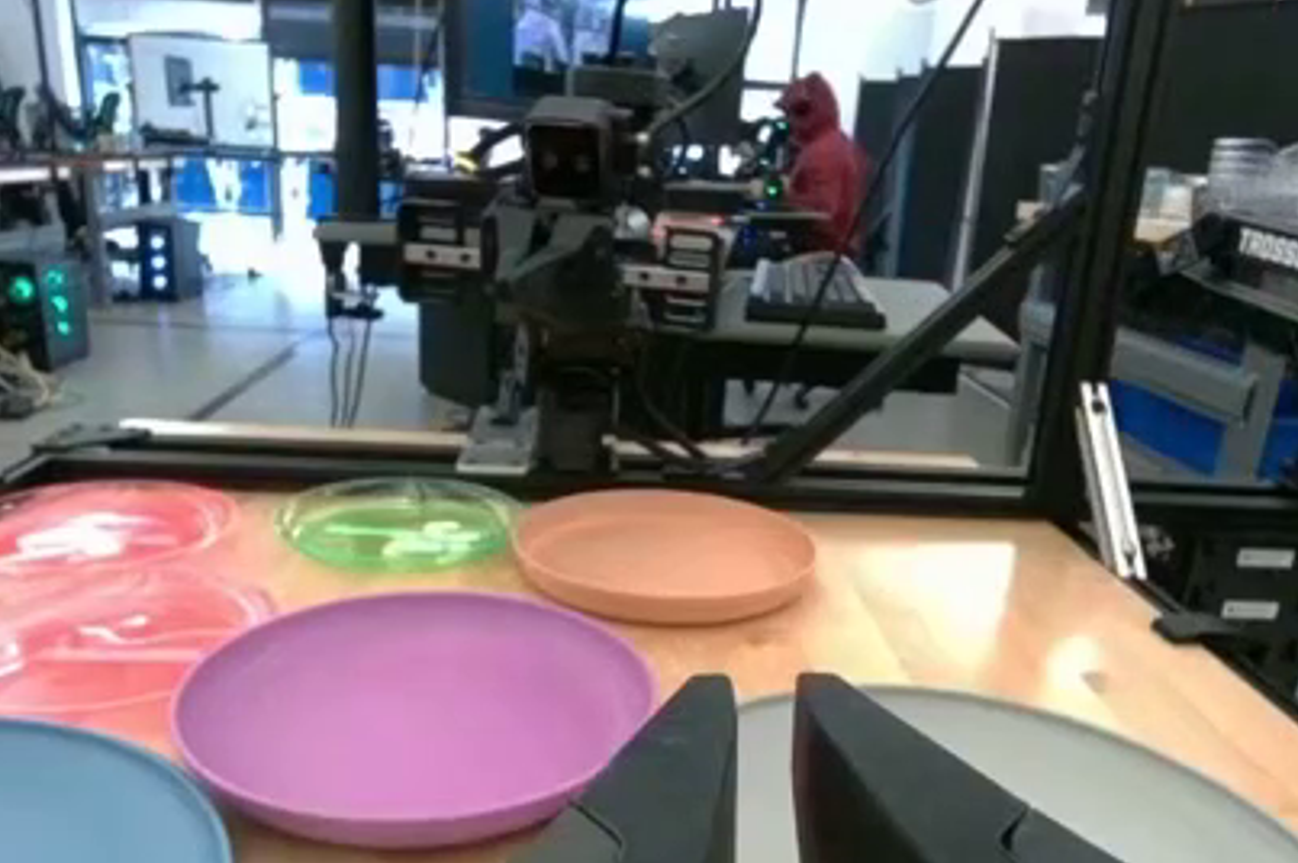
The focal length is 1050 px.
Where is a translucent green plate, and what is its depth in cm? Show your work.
Position in the image: (372, 526)
Edges: (278, 524), (510, 524)
Apparent span = 510 − 278 = 232 px
True span ≈ 14.2 cm
Distance = focal length × true span ÷ apparent span = 1050 × 14.2 ÷ 232 = 64.3 cm
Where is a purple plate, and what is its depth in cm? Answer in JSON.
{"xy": [397, 722], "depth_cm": 44.9}
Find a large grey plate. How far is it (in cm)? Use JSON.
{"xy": [1099, 784], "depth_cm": 43.1}
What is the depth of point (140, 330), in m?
4.691
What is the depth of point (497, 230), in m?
0.554
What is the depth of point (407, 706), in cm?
46.1
